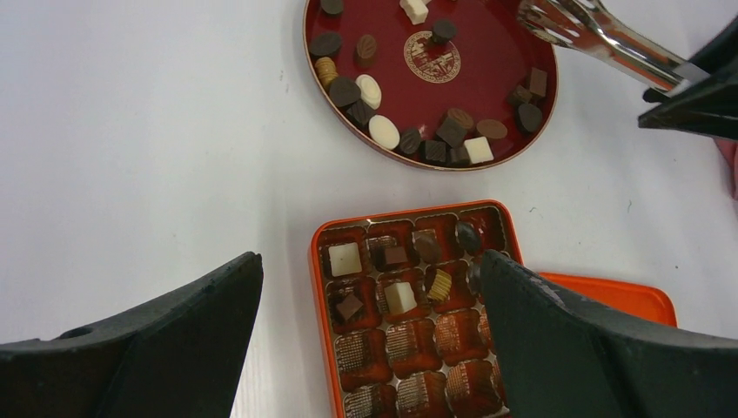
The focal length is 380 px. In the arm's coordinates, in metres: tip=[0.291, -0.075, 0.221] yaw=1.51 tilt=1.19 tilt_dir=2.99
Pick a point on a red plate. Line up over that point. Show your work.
Red plate: pixel (493, 52)
Spot straight below the gripper: (328, 293)
Gap right in the image ≈ 0.196 m
Gap up in the image ≈ 0.293 m
Image right, in the arm's axes = (cos(yaw), sin(yaw)) = (cos(1.51), sin(1.51)) = (0.061, 0.998)
Image up, in the arm's axes = (-sin(yaw), cos(yaw)) = (-0.998, 0.061)
Move = gap right · image right + gap up · image up = 0.196 · (0.061, 0.998) + 0.293 · (-0.998, 0.061) = (-0.280, 0.213) m
Target = tip + move = (0.291, -0.075) + (-0.280, 0.213) = (0.011, 0.138) m
Distance to move = √((-0.280)² + 0.213²) = 0.352 m
Already lined up (within 0.02 m)? 0.352 ≥ 0.02, so no
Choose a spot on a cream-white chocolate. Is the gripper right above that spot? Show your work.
Cream-white chocolate: pixel (367, 83)
Spot straight below the gripper: (328, 293)
Gap right in the image ≈ 0.036 m
Gap up in the image ≈ 0.219 m
Image right, in the arm's axes = (cos(yaw), sin(yaw)) = (cos(1.51), sin(1.51)) = (0.061, 0.998)
Image up, in the arm's axes = (-sin(yaw), cos(yaw)) = (-0.998, 0.061)
Move = gap right · image right + gap up · image up = 0.036 · (0.061, 0.998) + 0.219 · (-0.998, 0.061) = (-0.216, 0.049) m
Target = tip + move = (0.291, -0.075) + (-0.216, 0.049) = (0.075, -0.026) m
Distance to move = √((-0.216)² + 0.049²) = 0.221 m
Lined up (within 0.02 m)? 0.221 ≥ 0.02, so no
